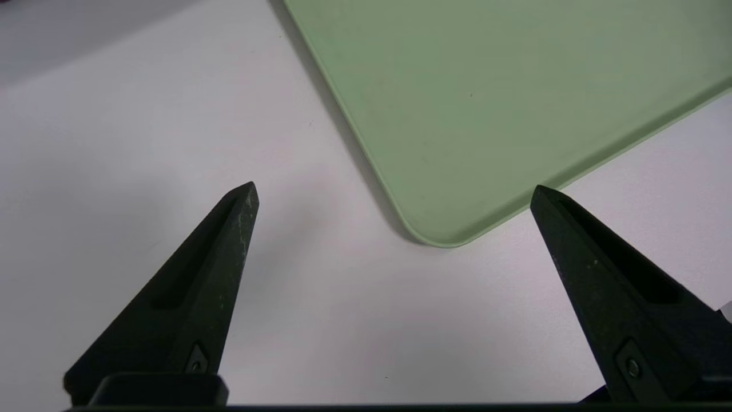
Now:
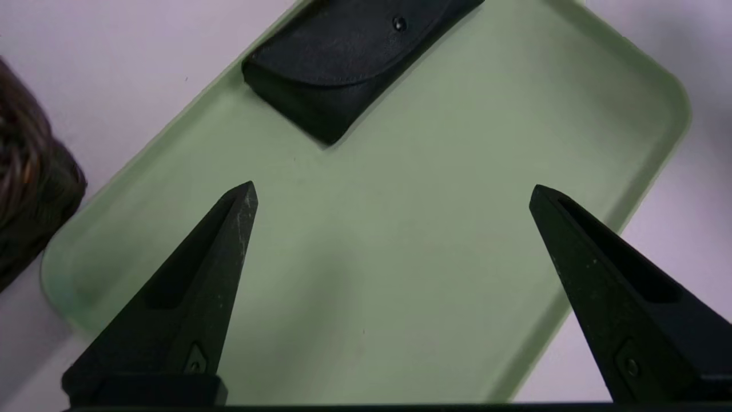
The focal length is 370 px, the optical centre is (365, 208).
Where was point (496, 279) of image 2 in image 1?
[595, 97]
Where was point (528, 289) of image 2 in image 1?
[617, 116]
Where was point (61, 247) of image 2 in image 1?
out of view
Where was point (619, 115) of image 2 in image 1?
out of view
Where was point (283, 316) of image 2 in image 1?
[420, 44]
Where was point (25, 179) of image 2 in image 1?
out of view
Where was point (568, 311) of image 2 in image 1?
[644, 144]
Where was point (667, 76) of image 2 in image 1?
out of view
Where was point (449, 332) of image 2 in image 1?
[542, 117]
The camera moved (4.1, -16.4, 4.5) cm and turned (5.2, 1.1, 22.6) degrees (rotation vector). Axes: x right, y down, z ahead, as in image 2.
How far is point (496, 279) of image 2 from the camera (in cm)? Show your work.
Same point in image 1: (595, 97)
Lens distortion: small
With the camera's turn undone = (595, 97) rotated by (-5.2, -1.1, -22.6) degrees = (527, 58)
Shift in y = 58 − 279 = -221 px
Pixels from centre = 58 − 208 = -150 px
Depth = (focal length × move down − pixels from centre × move ahead) / shift = (370 × (-16.4) − (-150) × 4.5) / (-221) = (-6068 − (-675)) / (-221) = -5393 / (-221) = 24.4 cm
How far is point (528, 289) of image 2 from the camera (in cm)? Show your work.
Same point in image 1: (617, 116)
Lens distortion: small
With the camera's turn undone = (617, 116) rotated by (-5.2, -1.1, -22.6) degrees = (554, 67)
Shift in y = 67 − 289 = -222 px
Pixels from centre = 67 − 208 = -141 px
Depth = (focal length × move down − pixels from centre × move ahead) / shift = (370 × (-16.4) − (-141) × 4.5) / (-222) = (-6068 − (-634.5)) / (-222) = -5433.5 / (-222) = 24.5 cm
